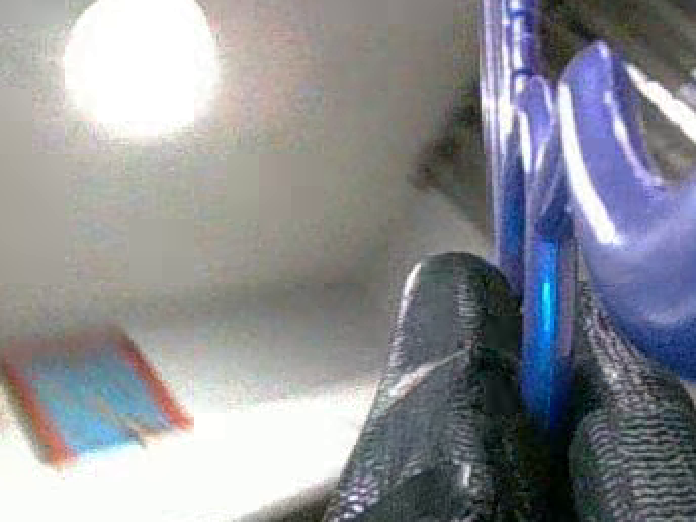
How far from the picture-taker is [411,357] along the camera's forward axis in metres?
0.071

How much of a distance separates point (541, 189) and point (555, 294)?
1.0 centimetres

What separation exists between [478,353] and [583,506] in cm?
1.5

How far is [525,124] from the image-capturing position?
9.1cm

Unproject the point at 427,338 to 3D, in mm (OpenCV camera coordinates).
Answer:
(7, 7, 72)

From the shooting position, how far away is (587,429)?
6.4 centimetres

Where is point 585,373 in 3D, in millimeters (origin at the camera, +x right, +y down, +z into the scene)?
(20, 10, 69)

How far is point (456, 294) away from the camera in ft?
0.251

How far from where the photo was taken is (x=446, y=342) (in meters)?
0.070

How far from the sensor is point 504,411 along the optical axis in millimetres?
64

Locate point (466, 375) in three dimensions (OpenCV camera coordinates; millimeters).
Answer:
(10, 9, 66)

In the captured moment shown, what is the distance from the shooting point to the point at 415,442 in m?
0.063

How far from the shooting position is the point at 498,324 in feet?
0.240

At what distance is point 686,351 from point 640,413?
0.40 inches

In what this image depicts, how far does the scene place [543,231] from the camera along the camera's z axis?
7.4 centimetres
